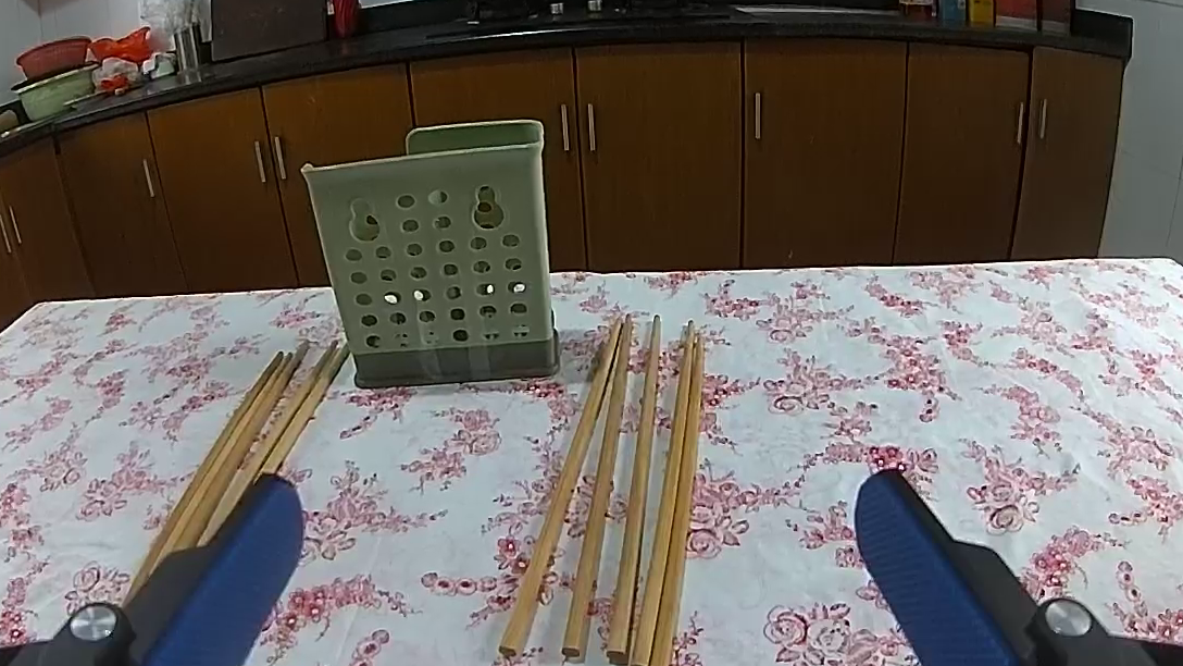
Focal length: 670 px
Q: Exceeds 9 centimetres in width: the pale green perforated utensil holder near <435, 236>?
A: Yep.
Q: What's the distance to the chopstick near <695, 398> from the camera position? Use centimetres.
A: The camera is 36.8 centimetres from the chopstick near <695, 398>.
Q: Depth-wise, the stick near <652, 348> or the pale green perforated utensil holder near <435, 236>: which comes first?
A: The pale green perforated utensil holder.
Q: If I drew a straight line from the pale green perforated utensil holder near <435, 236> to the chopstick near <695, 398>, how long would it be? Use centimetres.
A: About 17.0 centimetres.
